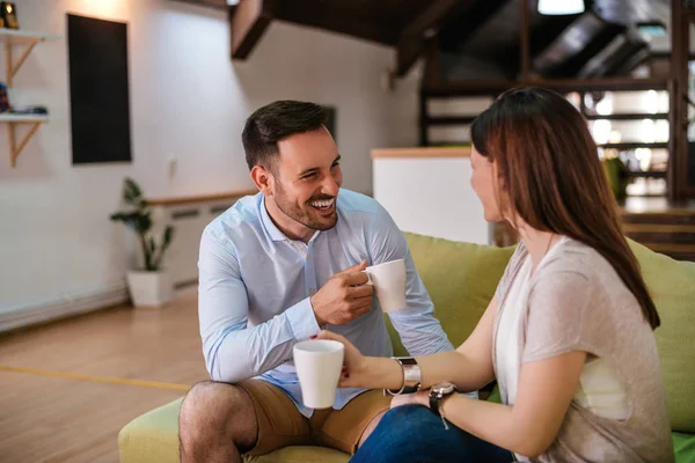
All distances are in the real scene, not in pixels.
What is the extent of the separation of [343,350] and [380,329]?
2.52 feet

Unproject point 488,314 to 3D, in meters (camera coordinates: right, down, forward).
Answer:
(0.27, 0.16, 1.57)

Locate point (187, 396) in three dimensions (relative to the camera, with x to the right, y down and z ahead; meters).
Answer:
(-0.35, 0.36, 1.81)

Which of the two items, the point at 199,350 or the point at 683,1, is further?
the point at 683,1

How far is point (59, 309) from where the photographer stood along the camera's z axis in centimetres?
554

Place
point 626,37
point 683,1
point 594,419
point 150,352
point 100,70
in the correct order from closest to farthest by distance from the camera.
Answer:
1. point 594,419
2. point 150,352
3. point 100,70
4. point 683,1
5. point 626,37

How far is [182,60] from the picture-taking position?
6617mm

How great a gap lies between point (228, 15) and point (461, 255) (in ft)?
17.6

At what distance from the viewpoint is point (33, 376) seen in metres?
4.12

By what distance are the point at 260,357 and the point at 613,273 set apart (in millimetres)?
785

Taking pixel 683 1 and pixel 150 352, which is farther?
pixel 683 1

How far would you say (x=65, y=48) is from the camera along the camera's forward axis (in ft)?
18.2

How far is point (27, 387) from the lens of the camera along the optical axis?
394 cm

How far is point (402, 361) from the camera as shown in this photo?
152 cm

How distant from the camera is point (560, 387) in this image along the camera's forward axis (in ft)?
4.00

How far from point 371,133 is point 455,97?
3.87ft

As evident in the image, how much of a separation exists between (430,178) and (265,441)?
9.99ft

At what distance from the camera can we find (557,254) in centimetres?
126

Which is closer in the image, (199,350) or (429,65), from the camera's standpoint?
(199,350)

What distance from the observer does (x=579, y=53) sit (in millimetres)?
13984

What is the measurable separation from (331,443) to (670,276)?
906 millimetres

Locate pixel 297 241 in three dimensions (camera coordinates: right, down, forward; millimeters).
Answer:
(-122, 24, 2006)

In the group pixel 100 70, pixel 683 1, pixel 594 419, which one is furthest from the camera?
pixel 683 1
